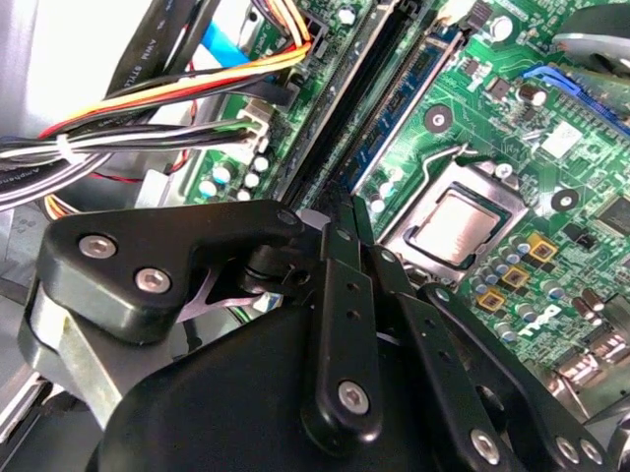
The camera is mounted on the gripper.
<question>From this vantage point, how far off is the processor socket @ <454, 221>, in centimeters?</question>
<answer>18.2 centimeters</answer>
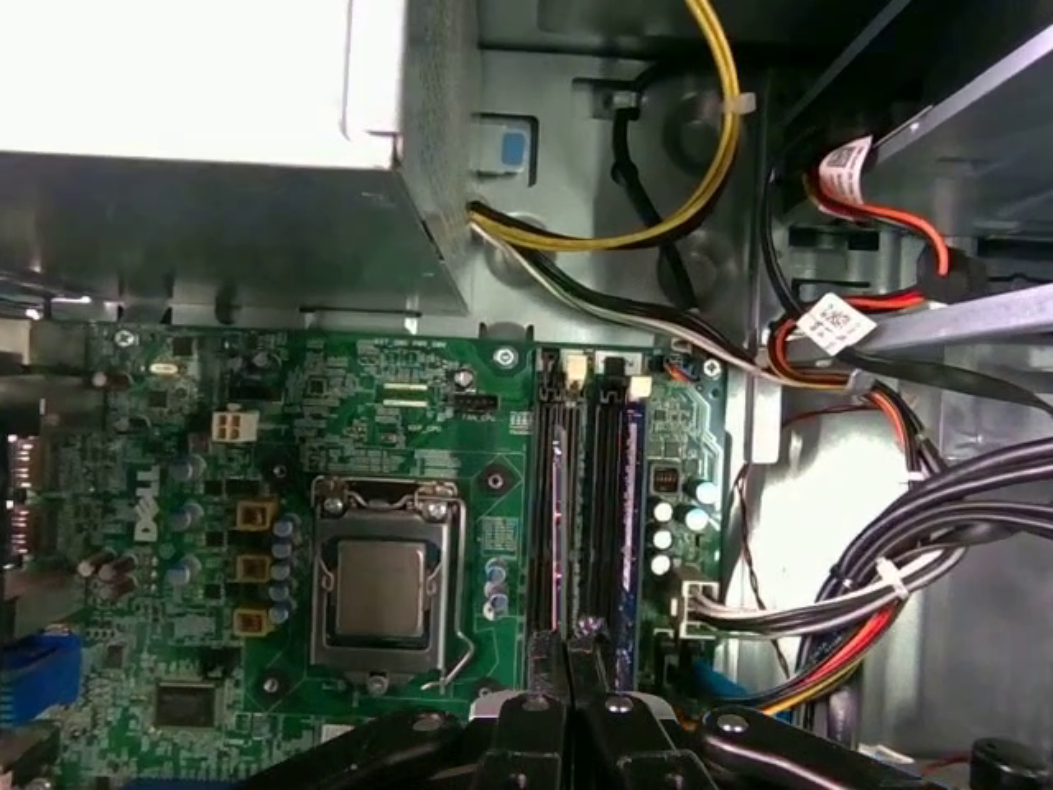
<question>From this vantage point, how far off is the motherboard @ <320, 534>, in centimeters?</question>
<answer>22.1 centimeters</answer>
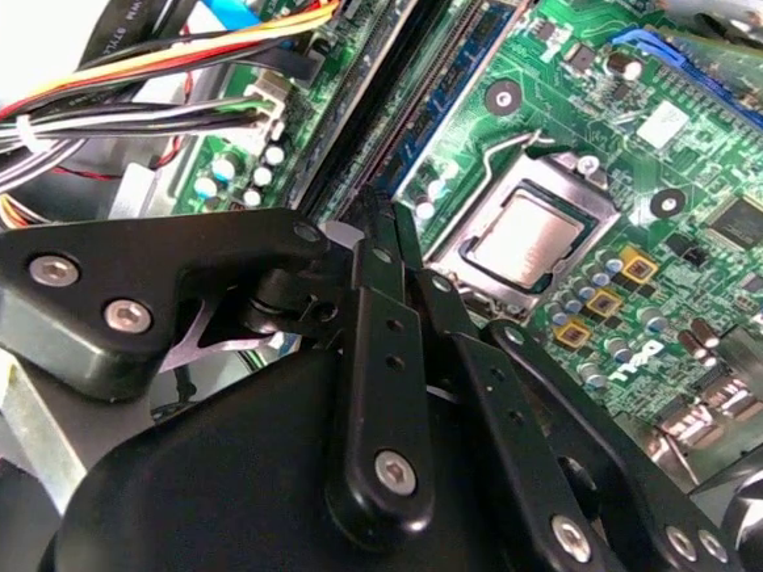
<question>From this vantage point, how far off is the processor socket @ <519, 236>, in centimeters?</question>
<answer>18.9 centimeters</answer>
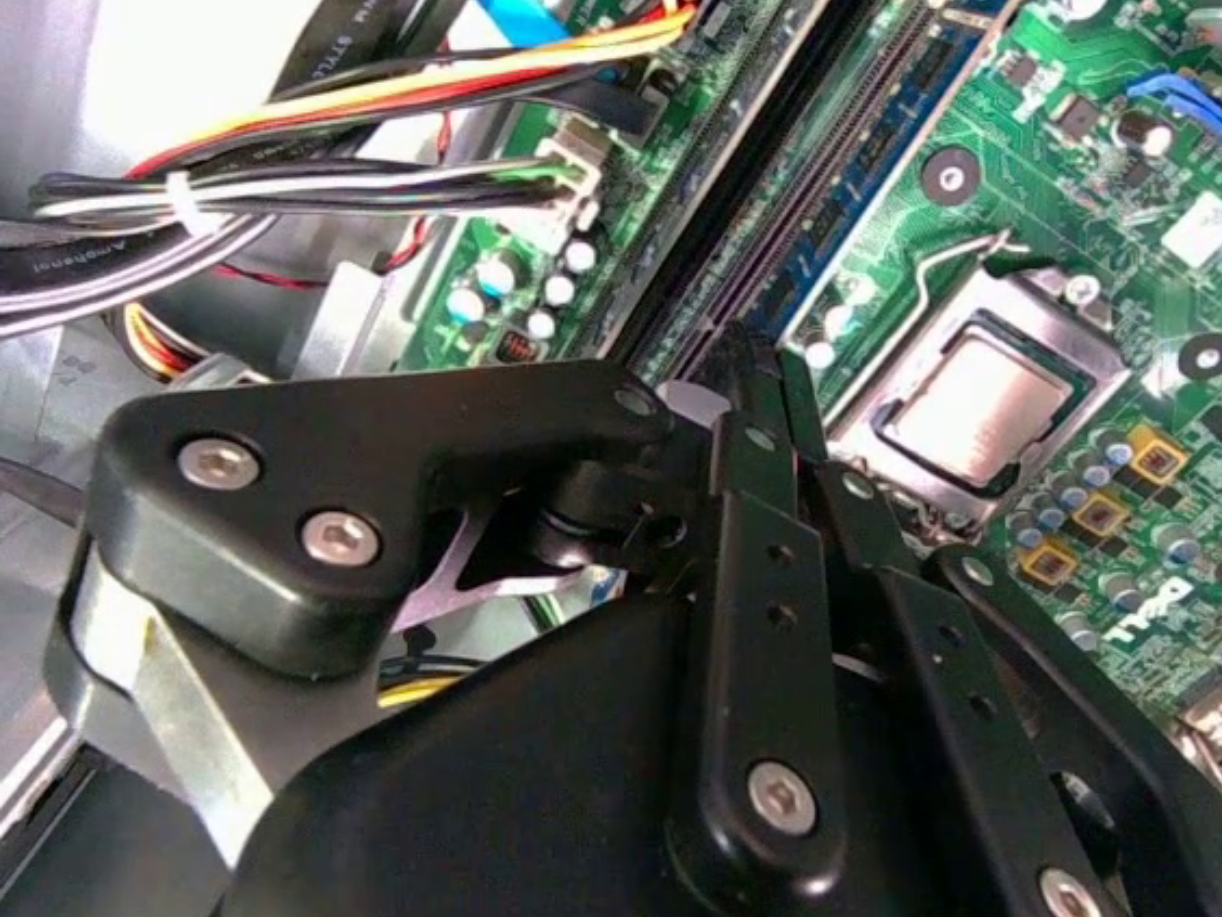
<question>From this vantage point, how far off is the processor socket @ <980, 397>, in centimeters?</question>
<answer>19.3 centimeters</answer>
